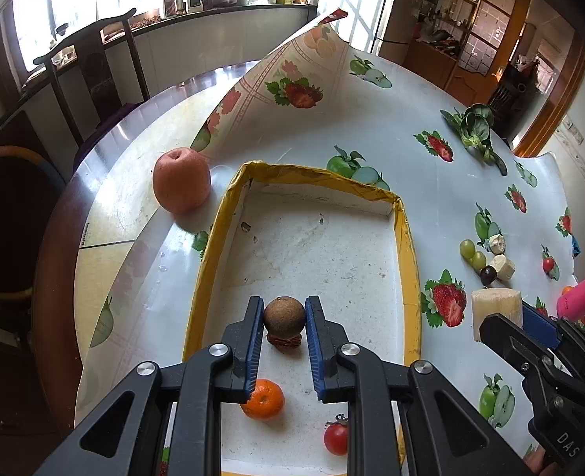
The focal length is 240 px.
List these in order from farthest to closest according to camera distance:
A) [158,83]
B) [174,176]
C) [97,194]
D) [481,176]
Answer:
[158,83] → [481,176] → [97,194] → [174,176]

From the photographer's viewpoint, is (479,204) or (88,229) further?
(479,204)

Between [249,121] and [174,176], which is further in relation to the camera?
[249,121]

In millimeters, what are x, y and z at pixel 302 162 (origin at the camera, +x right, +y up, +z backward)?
(14, 99, -307)

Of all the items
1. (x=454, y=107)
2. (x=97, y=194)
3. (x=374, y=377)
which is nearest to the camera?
(x=374, y=377)

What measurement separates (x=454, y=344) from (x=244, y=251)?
264mm

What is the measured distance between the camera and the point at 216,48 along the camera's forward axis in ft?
3.057

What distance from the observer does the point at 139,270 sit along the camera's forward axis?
0.216 m

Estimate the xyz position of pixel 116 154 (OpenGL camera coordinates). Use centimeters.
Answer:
(-32.9, 16.0, -34.6)

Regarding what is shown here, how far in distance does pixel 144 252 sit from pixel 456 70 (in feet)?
7.718

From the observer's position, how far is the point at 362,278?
245 millimetres

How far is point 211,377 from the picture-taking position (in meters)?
0.064

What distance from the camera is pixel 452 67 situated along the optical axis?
1.287 metres

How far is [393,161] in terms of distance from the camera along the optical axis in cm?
31.9

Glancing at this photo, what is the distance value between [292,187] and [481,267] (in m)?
0.283

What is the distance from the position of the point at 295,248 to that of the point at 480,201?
339 mm

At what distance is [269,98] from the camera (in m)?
0.324

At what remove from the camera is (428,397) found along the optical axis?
51 mm

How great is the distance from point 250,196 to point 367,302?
0.569 feet

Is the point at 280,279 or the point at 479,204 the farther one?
the point at 479,204

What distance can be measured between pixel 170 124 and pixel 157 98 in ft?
0.510

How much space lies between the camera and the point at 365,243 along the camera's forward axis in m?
0.266

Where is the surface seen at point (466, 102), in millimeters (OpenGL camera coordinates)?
(1636, 1266, -1554)
